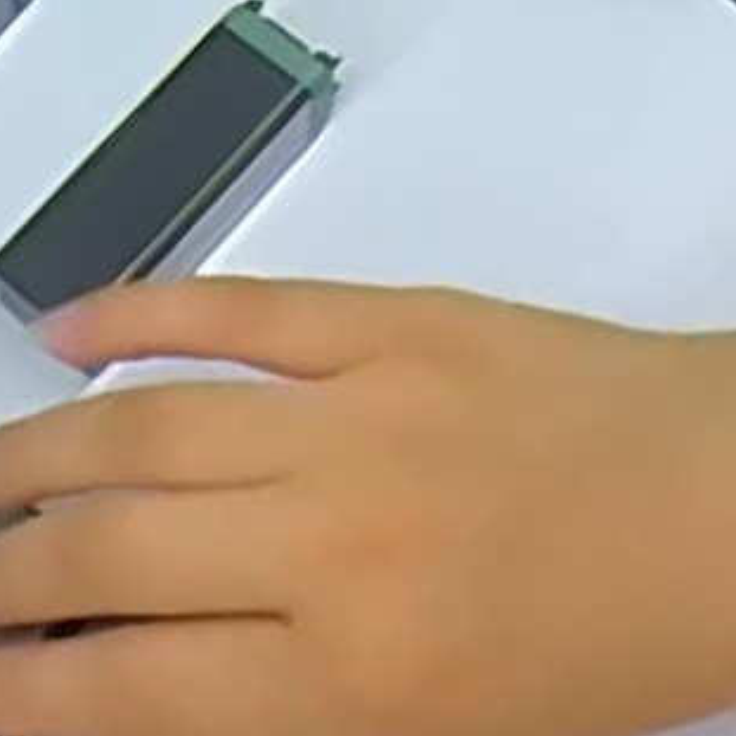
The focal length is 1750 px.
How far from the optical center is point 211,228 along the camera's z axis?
13.39 inches

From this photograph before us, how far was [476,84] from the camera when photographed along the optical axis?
38.1 cm

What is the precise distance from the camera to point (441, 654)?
10.57 inches

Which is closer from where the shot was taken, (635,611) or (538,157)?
(635,611)

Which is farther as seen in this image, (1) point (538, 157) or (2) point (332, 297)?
(1) point (538, 157)

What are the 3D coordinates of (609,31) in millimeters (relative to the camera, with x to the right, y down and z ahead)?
(51, -71, 375)

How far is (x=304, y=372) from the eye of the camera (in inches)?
10.87

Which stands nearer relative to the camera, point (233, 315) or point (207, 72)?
point (233, 315)

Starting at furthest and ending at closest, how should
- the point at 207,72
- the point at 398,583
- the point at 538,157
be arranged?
the point at 538,157 → the point at 207,72 → the point at 398,583

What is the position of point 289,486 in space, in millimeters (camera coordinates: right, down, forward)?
(-12, 18, 268)

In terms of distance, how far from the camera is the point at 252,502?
269 mm

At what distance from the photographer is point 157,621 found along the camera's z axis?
0.899 feet

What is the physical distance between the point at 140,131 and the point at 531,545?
0.121 metres

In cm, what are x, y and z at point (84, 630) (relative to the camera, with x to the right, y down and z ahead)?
(-4.5, 4.2, 27.8)

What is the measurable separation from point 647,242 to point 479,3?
2.47 inches

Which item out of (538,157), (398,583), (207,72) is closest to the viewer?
(398,583)

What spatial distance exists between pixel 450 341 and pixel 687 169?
0.112 meters

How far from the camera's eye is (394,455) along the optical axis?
268mm

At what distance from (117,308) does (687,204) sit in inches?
5.61

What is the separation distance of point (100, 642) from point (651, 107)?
0.171 metres

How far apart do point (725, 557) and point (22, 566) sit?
0.110 metres

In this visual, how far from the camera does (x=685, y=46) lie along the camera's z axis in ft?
1.219

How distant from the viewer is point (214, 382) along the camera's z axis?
277 mm
